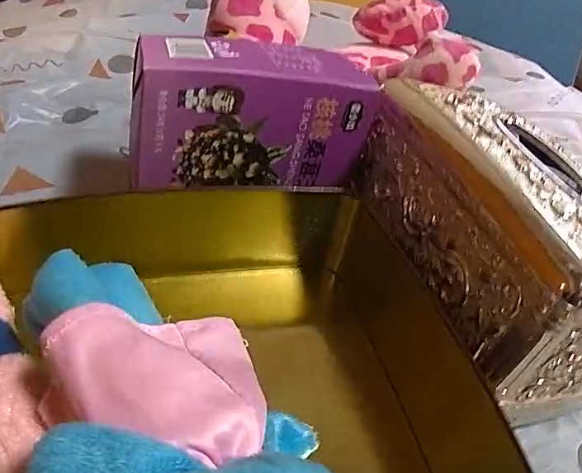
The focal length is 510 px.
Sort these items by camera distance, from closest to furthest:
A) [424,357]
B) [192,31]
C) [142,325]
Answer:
1. [142,325]
2. [424,357]
3. [192,31]

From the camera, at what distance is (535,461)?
0.211 m

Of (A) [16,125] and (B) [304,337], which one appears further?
(A) [16,125]

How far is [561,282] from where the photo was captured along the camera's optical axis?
16.4cm

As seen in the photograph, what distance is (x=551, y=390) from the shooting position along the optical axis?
198 millimetres

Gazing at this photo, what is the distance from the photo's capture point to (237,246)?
251mm

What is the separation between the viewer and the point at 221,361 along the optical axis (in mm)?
145

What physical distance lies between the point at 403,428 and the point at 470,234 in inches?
3.45

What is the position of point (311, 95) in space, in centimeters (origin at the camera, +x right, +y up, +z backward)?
(1.1, 6.9, -24.1)

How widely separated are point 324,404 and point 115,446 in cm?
11.9

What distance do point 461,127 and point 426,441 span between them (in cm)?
14.1

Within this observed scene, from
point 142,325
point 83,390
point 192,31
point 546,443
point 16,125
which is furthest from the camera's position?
point 192,31

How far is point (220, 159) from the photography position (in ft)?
0.815

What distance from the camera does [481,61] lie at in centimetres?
75.0

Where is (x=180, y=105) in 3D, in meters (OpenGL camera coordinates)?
(-0.049, 0.062, -0.225)

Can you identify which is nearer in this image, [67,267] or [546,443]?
[67,267]

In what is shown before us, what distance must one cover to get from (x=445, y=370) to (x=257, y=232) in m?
0.112

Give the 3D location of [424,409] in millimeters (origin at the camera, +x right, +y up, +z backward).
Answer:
(57, -69, -197)

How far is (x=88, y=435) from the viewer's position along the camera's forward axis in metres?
0.106

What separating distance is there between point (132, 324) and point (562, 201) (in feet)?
0.575

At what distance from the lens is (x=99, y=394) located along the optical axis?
121mm

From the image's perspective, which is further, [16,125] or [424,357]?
[16,125]

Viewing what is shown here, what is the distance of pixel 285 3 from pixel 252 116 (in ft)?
0.460
